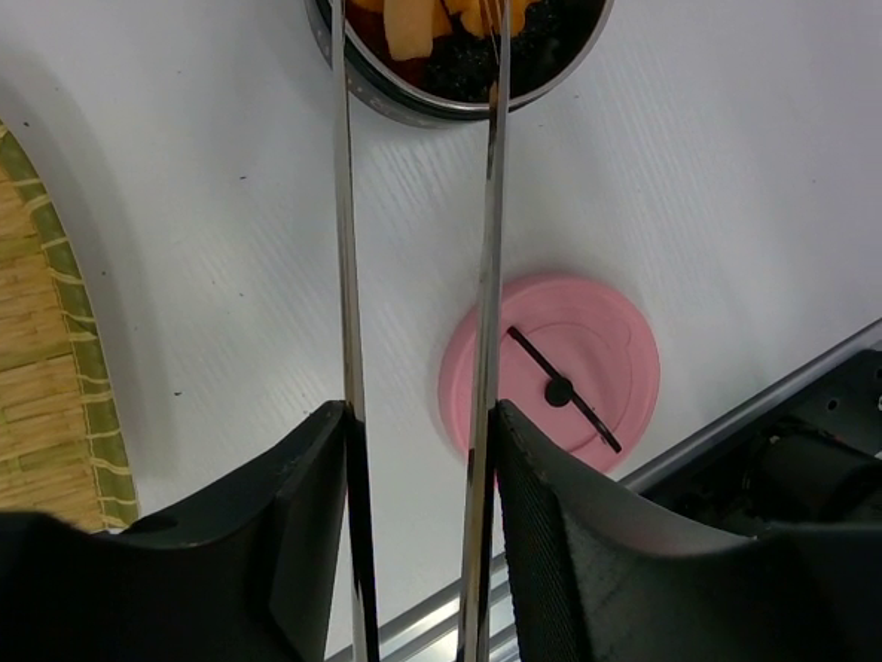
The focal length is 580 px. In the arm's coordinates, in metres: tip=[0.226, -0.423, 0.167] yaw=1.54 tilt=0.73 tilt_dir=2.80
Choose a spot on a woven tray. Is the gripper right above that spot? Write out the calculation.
Woven tray: at (24, 421)
Going straight down, the gripper lands at: (343, 326)
Error right in the image ≈ -0.142 m
Error up in the image ≈ -0.033 m
Image right, in the arm's axes = (cos(yaw), sin(yaw)) = (cos(1.54), sin(1.54)) = (0.031, 1.000)
Image up, in the arm's axes = (-sin(yaw), cos(yaw)) = (-1.000, 0.031)
Move = error right · image right + error up · image up = -0.142 · (0.031, 1.000) + (-0.033) · (-1.000, 0.031) = (0.029, -0.143) m
Goal = tip + move = (0.226, -0.423) + (0.029, -0.143) = (0.255, -0.566) m
Length of the move = √(0.029² + (-0.143)²) = 0.146 m
Lined up (within 0.02 m)? 0.146 ≥ 0.02, so no
